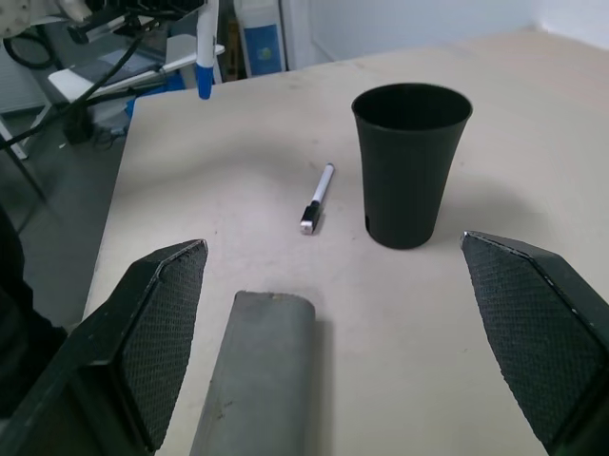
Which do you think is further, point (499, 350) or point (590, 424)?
point (499, 350)

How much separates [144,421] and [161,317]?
0.018 metres

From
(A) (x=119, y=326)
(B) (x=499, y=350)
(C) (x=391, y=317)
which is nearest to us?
(A) (x=119, y=326)

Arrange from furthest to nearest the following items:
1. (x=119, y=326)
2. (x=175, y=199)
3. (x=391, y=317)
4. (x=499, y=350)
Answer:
(x=175, y=199), (x=391, y=317), (x=499, y=350), (x=119, y=326)

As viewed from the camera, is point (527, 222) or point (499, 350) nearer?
point (499, 350)

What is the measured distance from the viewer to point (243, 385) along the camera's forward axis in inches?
8.27

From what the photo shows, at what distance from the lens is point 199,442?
189 millimetres

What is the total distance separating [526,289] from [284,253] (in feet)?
0.855

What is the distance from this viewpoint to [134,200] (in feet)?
1.374

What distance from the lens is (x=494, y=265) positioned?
0.087m

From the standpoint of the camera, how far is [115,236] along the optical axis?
1.235 ft

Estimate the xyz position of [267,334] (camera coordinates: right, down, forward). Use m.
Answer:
(-0.019, 0.068, 0.235)

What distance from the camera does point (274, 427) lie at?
193 mm

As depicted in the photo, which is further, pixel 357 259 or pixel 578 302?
pixel 357 259

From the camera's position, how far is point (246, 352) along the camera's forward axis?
0.738 ft

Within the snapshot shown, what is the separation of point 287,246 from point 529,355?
0.875ft

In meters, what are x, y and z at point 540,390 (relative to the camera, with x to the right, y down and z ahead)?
(0.045, 0.031, 0.069)

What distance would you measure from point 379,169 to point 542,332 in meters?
0.217

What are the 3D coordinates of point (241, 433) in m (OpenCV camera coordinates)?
(-0.029, 0.105, 0.190)

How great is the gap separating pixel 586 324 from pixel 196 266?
8.0cm

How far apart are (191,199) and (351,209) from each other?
0.561ft

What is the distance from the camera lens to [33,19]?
29.8cm

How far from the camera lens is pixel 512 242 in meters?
0.085
